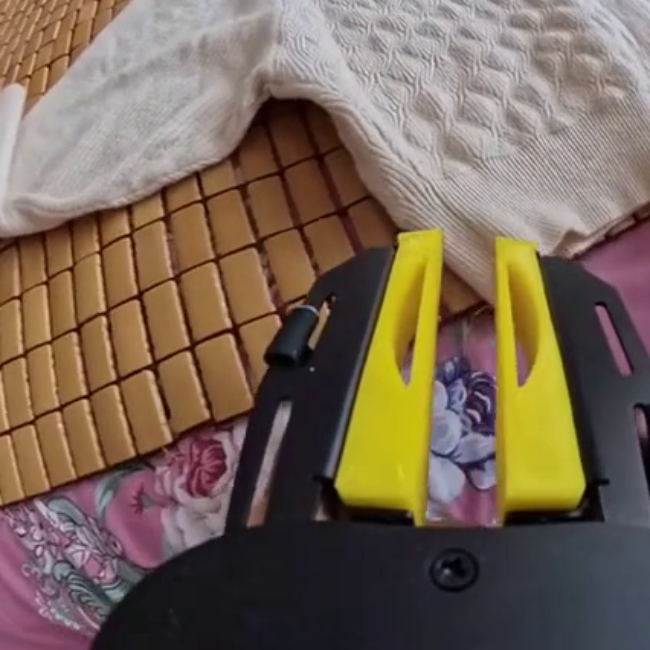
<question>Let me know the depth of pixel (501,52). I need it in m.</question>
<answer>0.227 m</answer>
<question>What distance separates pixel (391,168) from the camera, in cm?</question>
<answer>22.5 cm</answer>
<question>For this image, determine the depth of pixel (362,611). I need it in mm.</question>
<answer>51 mm</answer>
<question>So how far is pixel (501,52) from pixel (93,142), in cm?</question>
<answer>29.8 cm</answer>
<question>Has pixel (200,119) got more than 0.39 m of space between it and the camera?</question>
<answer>No</answer>
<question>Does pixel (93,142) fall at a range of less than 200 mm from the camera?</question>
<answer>No</answer>
